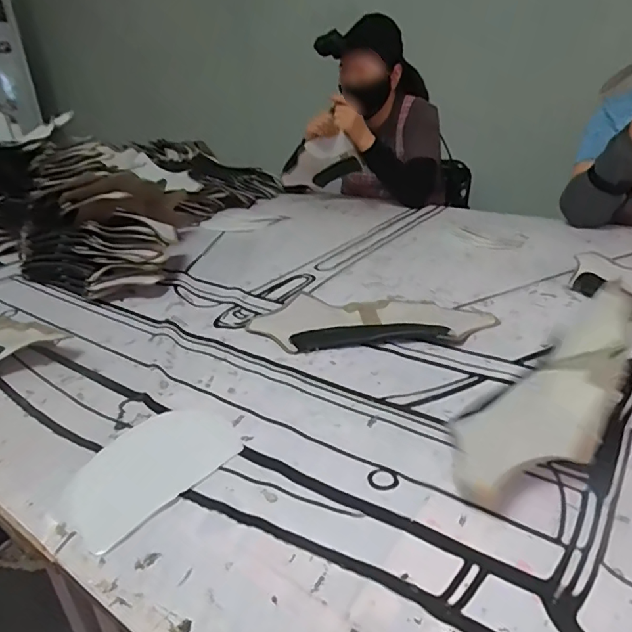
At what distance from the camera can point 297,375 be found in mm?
684

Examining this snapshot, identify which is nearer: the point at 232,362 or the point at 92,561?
the point at 92,561

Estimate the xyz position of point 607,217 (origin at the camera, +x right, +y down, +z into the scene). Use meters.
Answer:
(0.617, -0.208, 1.081)

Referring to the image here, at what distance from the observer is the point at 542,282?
0.867 metres

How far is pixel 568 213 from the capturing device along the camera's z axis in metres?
1.095

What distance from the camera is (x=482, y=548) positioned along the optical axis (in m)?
0.422

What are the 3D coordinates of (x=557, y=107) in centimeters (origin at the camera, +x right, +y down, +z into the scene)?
(114.3, -98.8, 241.4)

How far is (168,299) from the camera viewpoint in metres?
0.906

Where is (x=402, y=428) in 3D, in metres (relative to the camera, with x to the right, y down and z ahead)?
(0.096, 0.124, 0.565)

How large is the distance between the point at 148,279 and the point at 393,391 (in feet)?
1.734

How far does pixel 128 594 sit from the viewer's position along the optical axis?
1.340ft

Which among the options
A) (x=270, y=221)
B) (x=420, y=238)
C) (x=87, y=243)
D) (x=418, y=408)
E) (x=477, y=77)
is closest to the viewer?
(x=418, y=408)

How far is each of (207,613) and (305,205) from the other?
1.151 m

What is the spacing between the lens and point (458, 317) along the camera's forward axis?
2.558ft

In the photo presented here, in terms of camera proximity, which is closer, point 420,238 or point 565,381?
point 565,381

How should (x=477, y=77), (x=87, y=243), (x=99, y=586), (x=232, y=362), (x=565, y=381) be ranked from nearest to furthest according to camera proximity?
1. (x=99, y=586)
2. (x=565, y=381)
3. (x=232, y=362)
4. (x=87, y=243)
5. (x=477, y=77)

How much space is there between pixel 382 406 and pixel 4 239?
101.4 centimetres

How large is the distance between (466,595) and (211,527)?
0.223 metres

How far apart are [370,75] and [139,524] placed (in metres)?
1.255

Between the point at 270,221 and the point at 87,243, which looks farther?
the point at 270,221

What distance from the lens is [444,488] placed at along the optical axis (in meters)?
0.479

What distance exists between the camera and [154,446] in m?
0.544

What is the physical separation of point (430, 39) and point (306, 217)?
4.760ft
